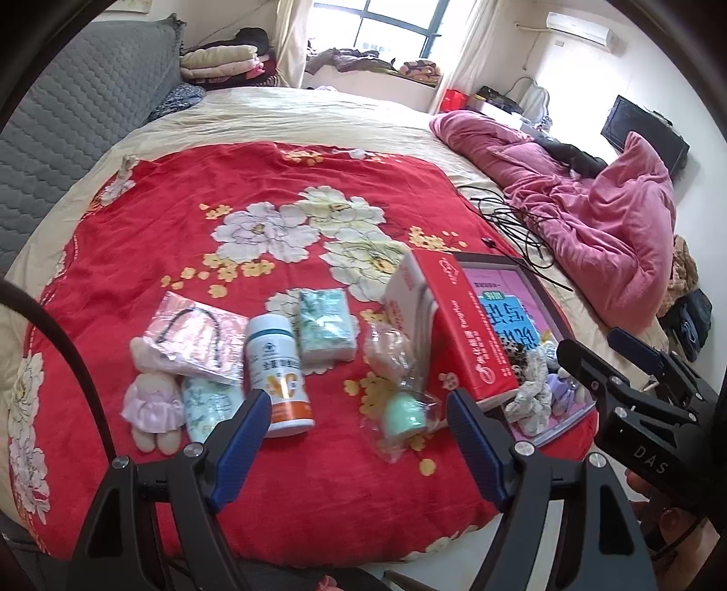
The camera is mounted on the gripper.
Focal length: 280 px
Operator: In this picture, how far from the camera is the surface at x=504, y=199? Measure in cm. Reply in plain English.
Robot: Close to 75 centimetres.
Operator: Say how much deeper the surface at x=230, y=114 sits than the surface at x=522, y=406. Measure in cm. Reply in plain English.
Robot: My estimate is 49 centimetres.
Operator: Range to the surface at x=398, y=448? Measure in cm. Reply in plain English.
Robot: It's roughly 23 centimetres from the lens.
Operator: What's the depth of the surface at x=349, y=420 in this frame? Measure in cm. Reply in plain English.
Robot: 26 centimetres.
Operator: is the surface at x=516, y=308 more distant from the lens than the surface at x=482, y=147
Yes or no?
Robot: No.
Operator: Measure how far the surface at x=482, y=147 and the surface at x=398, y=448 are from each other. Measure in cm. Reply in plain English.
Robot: 103 centimetres or so.
